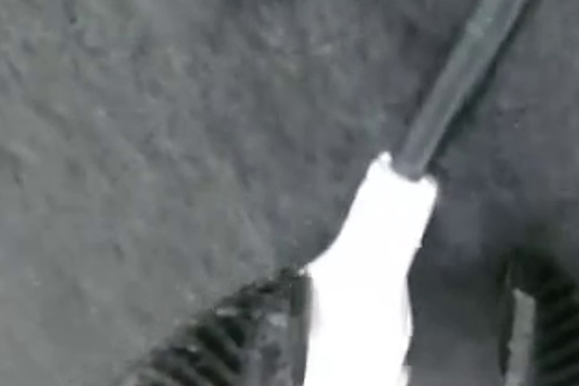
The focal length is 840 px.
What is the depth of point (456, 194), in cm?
10.6
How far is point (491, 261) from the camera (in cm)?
11.2
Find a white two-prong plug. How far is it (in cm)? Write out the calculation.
Position in the image: (360, 316)
Edges: (311, 302), (411, 318)
Span in pixels = sqrt((411 - 311)^2 + (318 - 302)^2) = 101 px
Real span: about 1.5 cm
Depth = focal length * real span / span in pixels = 840 * 1.5 / 101 = 12.5 cm
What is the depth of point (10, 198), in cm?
12.1
